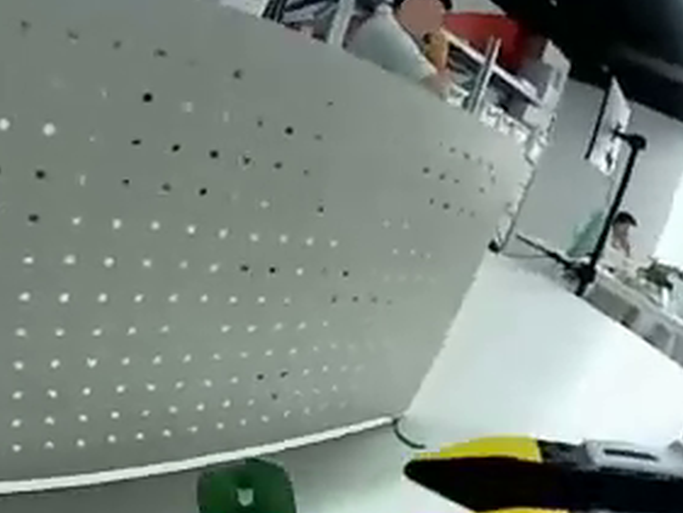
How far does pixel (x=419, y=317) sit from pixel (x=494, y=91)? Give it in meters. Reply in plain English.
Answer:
The actual distance between pixel (x=494, y=91) and pixel (x=419, y=317) is close to 4.417 meters.
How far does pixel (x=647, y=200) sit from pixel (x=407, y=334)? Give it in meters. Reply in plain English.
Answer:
The actual distance between pixel (x=407, y=334) and pixel (x=647, y=200) is close to 5.391 meters.
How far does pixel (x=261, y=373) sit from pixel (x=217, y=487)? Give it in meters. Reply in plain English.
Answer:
The actual distance between pixel (x=217, y=487) and pixel (x=261, y=373) is close to 0.322 meters.
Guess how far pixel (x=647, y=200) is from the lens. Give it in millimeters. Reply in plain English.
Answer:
Relative to the camera, pixel (x=647, y=200) sits at a depth of 4793 millimeters.
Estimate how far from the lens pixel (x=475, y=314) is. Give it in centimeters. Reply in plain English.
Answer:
In this image, the depth of pixel (x=475, y=314) is roughly 118.1 centimeters.
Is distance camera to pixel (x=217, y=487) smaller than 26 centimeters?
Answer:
Yes.
